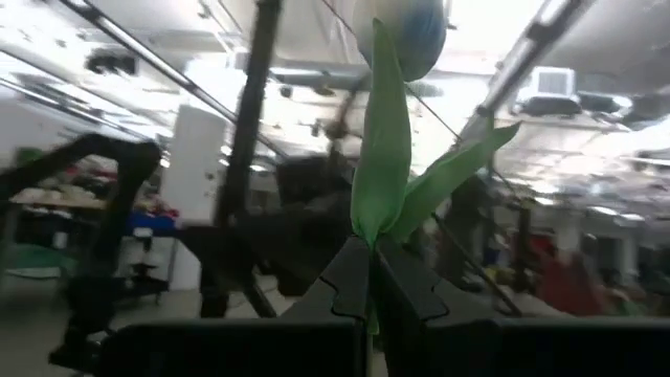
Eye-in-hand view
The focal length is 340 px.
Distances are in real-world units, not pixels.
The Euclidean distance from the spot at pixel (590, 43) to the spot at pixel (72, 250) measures 5.26 m.
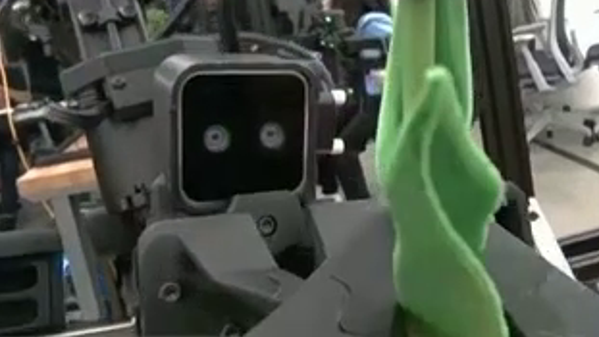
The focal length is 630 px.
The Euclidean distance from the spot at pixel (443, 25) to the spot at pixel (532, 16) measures 4.16 m.
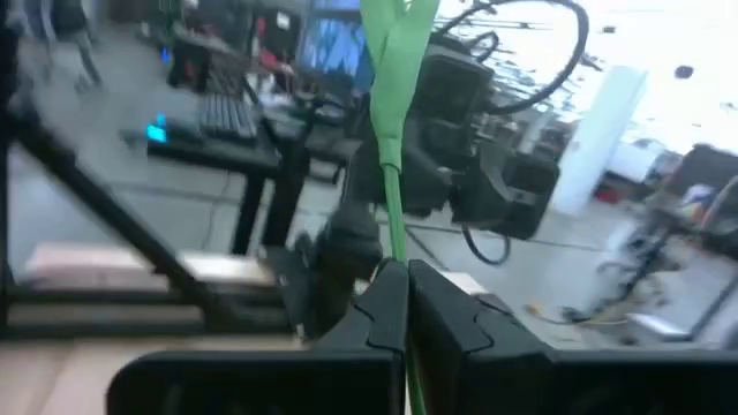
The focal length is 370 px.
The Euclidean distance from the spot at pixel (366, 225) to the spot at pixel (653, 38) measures 5.51 m.
